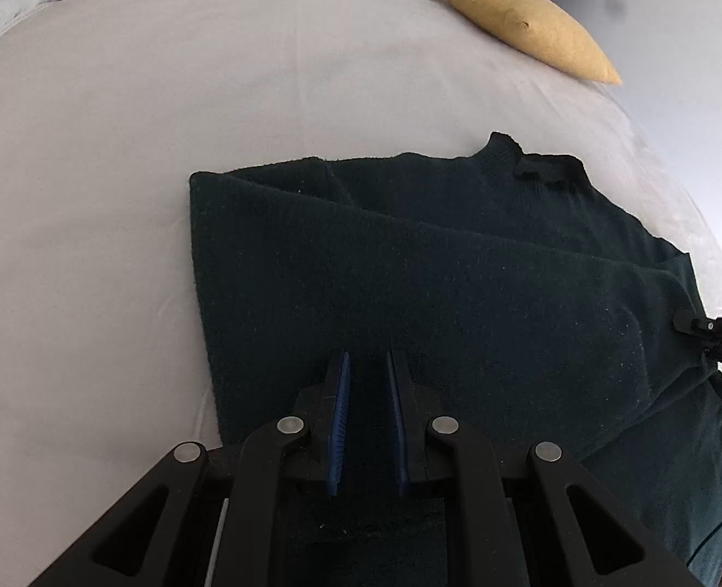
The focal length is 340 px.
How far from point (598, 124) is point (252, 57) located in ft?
1.93

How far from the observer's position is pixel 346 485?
0.12 m

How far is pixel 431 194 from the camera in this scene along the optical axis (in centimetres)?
20.6

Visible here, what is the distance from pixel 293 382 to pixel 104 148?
20.4 cm

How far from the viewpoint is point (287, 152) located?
0.20 metres

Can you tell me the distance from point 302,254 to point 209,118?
144mm

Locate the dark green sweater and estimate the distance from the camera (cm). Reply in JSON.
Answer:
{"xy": [458, 276], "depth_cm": 17.3}

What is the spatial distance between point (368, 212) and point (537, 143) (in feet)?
0.88

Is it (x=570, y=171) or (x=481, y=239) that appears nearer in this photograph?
(x=481, y=239)

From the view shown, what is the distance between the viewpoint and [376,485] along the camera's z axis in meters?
0.13

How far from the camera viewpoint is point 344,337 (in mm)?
145

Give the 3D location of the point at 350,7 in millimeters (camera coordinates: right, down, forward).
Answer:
(-18, -443, 389)

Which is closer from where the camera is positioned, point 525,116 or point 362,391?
point 362,391

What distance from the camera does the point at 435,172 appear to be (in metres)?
0.22

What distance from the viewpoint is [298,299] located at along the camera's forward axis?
5.76 inches

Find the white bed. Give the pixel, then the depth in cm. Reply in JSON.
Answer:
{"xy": [157, 85], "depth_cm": 20.8}

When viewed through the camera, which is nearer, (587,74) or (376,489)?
(376,489)

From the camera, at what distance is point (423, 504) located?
4.90 inches

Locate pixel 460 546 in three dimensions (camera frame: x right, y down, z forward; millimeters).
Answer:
(17, 45, 46)
